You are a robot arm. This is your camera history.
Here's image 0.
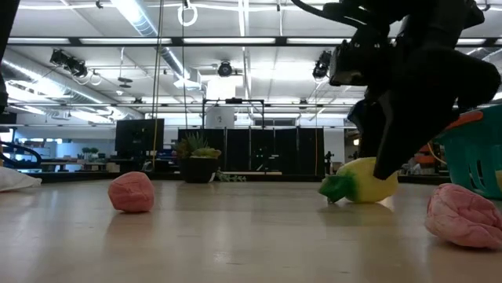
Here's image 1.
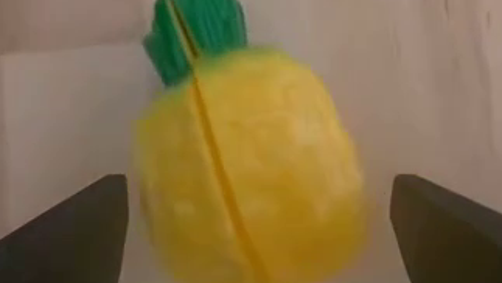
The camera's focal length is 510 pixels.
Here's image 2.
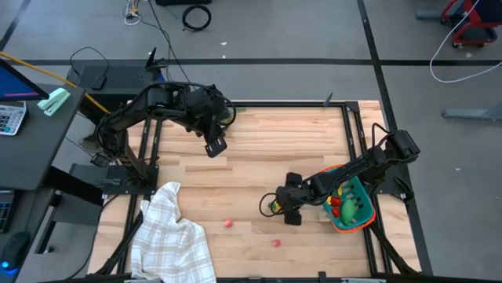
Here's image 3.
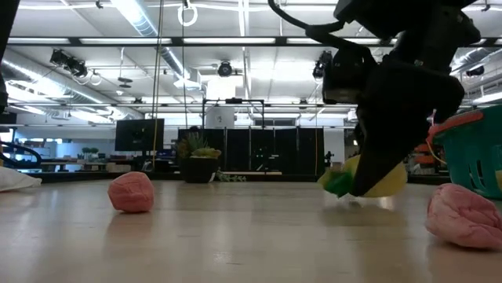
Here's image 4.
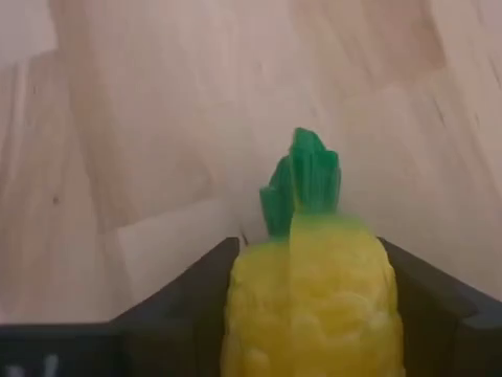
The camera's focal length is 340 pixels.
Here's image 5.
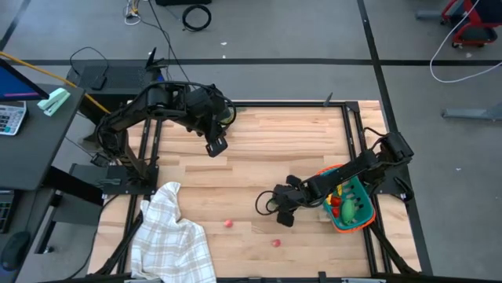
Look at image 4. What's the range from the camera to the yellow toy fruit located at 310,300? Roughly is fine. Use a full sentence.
The estimated depth of the yellow toy fruit located at 310,300 from the camera is 0.07 m.
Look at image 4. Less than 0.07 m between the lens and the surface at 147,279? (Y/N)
N.
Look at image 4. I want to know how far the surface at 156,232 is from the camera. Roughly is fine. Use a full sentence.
The surface at 156,232 appears at a camera distance of 0.13 m.
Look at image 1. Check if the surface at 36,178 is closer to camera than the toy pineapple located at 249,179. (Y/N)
N.
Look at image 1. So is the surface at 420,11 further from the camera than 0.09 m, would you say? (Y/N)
Y.
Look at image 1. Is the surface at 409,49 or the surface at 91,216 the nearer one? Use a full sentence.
When the surface at 409,49 and the surface at 91,216 are compared by distance to the camera, the closer is the surface at 91,216.
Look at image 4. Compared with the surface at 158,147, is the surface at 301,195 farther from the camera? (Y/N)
N.
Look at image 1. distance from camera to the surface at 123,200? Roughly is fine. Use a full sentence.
The distance from the camera to the surface at 123,200 is 0.10 m.
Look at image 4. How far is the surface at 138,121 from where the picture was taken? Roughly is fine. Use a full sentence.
The surface at 138,121 appears at a camera distance of 0.13 m.
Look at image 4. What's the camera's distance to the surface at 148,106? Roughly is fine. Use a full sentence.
Along the camera's viewing axis, the surface at 148,106 is 0.13 m out.
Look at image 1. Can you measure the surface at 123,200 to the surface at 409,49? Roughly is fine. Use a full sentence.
Measured point to point, the surface at 123,200 and the surface at 409,49 are 0.09 m apart.
